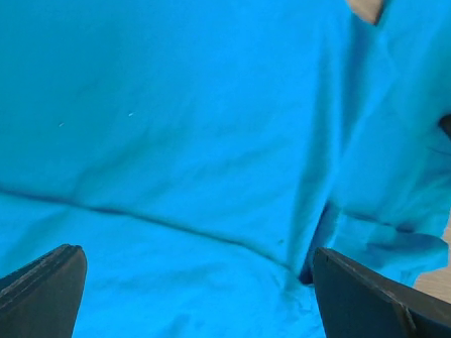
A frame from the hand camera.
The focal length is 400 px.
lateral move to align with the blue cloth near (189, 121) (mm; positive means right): -6
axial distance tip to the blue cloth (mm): 110
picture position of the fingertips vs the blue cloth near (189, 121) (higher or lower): lower
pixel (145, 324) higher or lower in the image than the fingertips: lower
